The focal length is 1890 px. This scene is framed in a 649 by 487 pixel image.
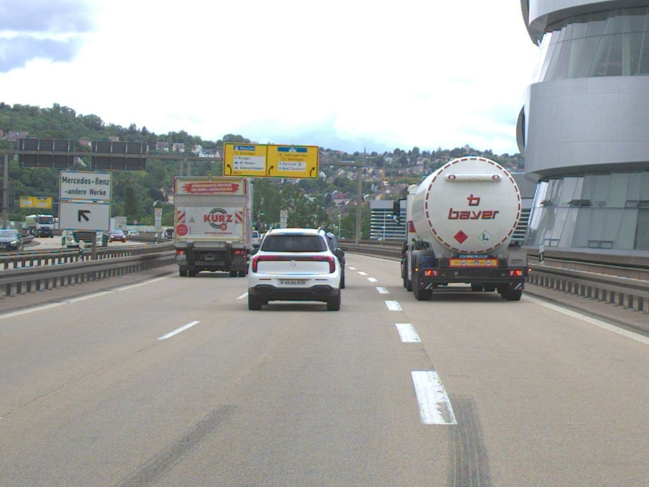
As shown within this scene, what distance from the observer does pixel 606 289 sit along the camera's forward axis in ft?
147

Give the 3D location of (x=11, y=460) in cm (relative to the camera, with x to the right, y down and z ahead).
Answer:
(-212, 146, 1286)

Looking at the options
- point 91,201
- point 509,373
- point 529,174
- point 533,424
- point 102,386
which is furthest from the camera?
point 91,201

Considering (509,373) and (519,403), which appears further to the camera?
(509,373)

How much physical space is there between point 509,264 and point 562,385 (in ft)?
77.6

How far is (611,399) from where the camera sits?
18.0 metres

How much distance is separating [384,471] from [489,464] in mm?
861

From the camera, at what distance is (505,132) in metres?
43.1

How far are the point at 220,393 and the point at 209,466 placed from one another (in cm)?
566

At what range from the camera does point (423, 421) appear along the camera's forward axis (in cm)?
1578

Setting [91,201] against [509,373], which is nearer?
[509,373]

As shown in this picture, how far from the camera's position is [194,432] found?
48.3ft

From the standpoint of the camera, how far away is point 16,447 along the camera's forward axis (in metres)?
13.6

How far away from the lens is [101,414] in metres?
16.1

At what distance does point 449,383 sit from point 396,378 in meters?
0.65

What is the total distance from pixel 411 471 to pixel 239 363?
10.4m

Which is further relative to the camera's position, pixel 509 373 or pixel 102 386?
pixel 509 373

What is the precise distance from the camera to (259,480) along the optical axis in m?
11.9

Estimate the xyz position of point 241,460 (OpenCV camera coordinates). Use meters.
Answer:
(-0.57, 1.48, 13.02)

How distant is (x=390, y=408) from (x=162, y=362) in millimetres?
6268

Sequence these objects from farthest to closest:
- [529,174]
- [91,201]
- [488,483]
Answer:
1. [91,201]
2. [529,174]
3. [488,483]

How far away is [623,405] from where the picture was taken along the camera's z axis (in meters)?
17.3

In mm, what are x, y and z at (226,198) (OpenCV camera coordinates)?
(-3416, -1563, 65991)
